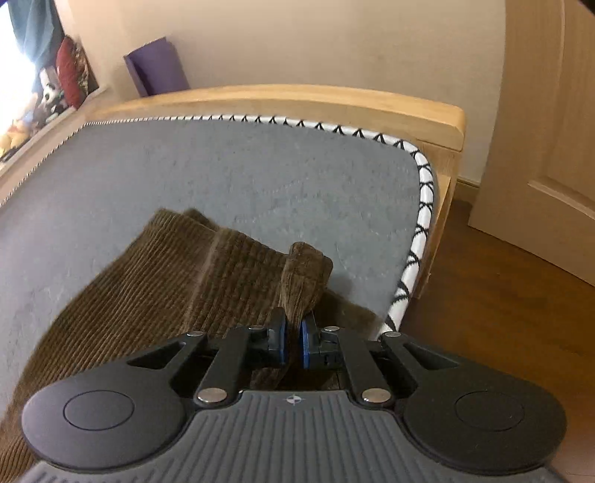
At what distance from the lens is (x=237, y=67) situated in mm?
827

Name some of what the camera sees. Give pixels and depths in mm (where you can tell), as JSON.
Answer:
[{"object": "mattress", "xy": [260, 174], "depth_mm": 296}, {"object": "wooden floor", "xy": [501, 297], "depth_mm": 680}, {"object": "door", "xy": [550, 130]}, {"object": "pants", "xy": [178, 275], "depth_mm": 218}]

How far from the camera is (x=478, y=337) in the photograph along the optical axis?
629 mm

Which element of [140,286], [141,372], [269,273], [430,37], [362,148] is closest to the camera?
[141,372]

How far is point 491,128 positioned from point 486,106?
7.2 centimetres

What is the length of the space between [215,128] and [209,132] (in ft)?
0.043

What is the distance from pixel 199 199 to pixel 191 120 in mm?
304

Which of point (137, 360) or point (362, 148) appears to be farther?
point (362, 148)

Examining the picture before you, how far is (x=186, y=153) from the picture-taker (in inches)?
14.91

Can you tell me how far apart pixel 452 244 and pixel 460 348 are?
1.191 feet

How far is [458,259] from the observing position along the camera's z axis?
2.616 ft

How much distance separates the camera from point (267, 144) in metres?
0.340

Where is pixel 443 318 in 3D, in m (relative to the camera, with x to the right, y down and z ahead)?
(0.403, 0.190, 0.691)

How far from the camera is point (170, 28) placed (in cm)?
77.2

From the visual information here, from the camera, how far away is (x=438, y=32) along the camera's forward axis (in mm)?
482

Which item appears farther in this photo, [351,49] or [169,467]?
[351,49]

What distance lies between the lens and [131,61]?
0.758 metres

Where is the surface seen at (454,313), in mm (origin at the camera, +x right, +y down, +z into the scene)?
(442, 177, 694)
